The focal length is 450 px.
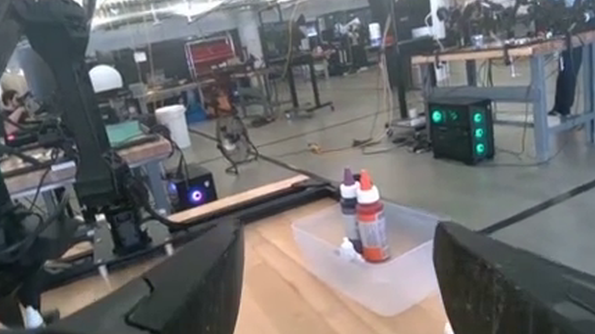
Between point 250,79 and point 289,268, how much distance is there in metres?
4.489

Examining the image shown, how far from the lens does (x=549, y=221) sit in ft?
8.113

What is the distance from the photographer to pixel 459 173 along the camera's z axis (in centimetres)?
340.8

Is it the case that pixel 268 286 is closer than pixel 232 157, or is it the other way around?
pixel 268 286

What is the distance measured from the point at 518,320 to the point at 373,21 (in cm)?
502.0

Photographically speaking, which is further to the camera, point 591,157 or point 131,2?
point 131,2

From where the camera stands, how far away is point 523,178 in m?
3.127

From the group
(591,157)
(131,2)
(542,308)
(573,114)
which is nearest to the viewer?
(542,308)

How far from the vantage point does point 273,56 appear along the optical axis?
498.1 centimetres

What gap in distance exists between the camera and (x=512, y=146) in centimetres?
367.0

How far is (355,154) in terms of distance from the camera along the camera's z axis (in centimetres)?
432.7

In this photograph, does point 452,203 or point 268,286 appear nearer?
point 268,286

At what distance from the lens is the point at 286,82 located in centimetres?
504.2

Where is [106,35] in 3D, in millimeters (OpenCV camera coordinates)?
(-1924, -1323, 4494)

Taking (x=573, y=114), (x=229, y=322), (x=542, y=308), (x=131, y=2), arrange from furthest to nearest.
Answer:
(x=131, y=2)
(x=573, y=114)
(x=229, y=322)
(x=542, y=308)

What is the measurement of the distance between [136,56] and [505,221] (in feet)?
12.351

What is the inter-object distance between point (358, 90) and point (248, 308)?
15.152ft

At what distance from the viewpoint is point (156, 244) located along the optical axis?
29.68 inches

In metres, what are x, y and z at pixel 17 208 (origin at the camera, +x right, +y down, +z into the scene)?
(-0.319, 0.047, 0.506)

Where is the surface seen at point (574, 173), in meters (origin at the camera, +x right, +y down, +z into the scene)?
(1.866, 0.047, 3.017)

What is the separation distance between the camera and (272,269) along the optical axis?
628 millimetres

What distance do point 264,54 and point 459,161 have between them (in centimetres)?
244.8

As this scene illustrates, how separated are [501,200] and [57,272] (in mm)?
2708
